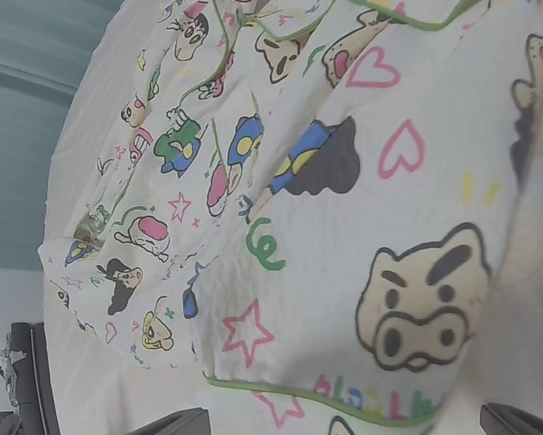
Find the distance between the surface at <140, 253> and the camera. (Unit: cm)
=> about 26.4 cm
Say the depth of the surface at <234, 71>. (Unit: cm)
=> about 20.9 cm
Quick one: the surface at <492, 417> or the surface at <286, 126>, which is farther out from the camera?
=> the surface at <286, 126>
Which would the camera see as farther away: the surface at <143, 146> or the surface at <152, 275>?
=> the surface at <143, 146>
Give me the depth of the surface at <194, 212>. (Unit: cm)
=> about 21.5 cm
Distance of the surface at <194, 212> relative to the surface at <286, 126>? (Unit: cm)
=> about 10.4 cm
